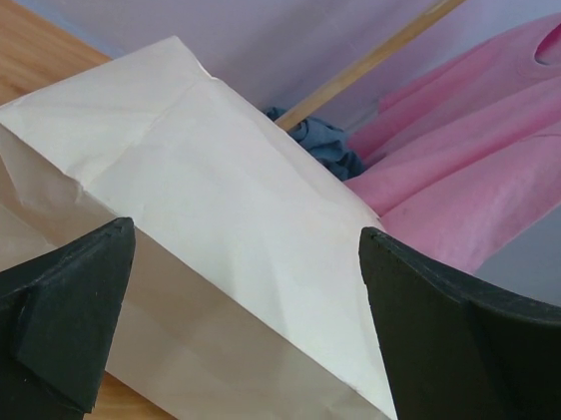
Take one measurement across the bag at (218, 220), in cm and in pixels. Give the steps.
Physical span ~ 23.8 cm
Edges: (114, 374), (280, 130)
Span in the image = sqrt((280 - 114)**2 + (374 - 130)**2) = 295 px
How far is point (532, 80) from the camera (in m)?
0.466
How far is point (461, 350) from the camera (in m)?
0.078
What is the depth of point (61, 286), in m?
0.093
